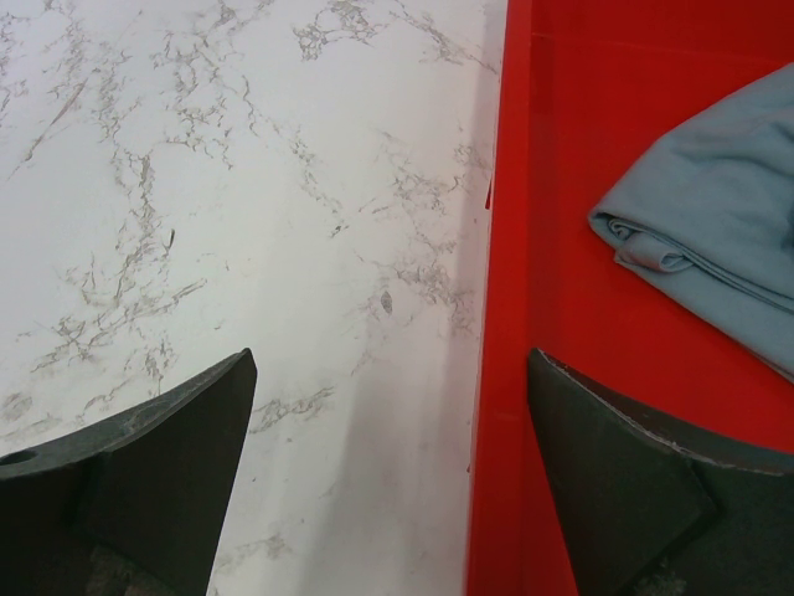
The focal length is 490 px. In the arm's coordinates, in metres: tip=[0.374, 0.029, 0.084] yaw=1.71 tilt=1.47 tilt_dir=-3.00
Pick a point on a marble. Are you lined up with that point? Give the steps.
Marble: pixel (236, 174)
Spot straight below the gripper: (384, 445)
Offset right in the picture ≈ -0.092 m
Offset up in the picture ≈ 0.164 m
Picture right, in the arm's axes = (cos(yaw), sin(yaw)) = (cos(1.71), sin(1.71)) = (-0.139, 0.990)
Picture up, in the arm's axes = (-sin(yaw), cos(yaw)) = (-0.990, -0.139)
Move = offset right · picture right + offset up · picture up = -0.092 · (-0.139, 0.990) + 0.164 · (-0.990, -0.139) = (-0.150, -0.114) m
New position = tip + move = (0.374, 0.029) + (-0.150, -0.114) = (0.224, -0.085) m
Length of the move = √((-0.150)² + (-0.114)²) = 0.188 m
Lined up (within 0.02 m)? 0.188 ≥ 0.02, so no
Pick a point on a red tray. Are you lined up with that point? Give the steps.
Red tray: pixel (604, 73)
Spot straight below the gripper: (384, 445)
Offset right in the picture ≈ 0.160 m
Offset up in the picture ≈ 0.269 m
Picture right, in the arm's axes = (cos(yaw), sin(yaw)) = (cos(1.71), sin(1.71)) = (-0.139, 0.990)
Picture up, in the arm's axes = (-sin(yaw), cos(yaw)) = (-0.990, -0.139)
Move = offset right · picture right + offset up · picture up = 0.160 · (-0.139, 0.990) + 0.269 · (-0.990, -0.139) = (-0.289, 0.121) m
New position = tip + move = (0.374, 0.029) + (-0.289, 0.121) = (0.085, 0.150) m
Length of the move = √((-0.289)² + 0.121²) = 0.313 m
Lined up (within 0.02 m)? 0.313 ≥ 0.02, so no
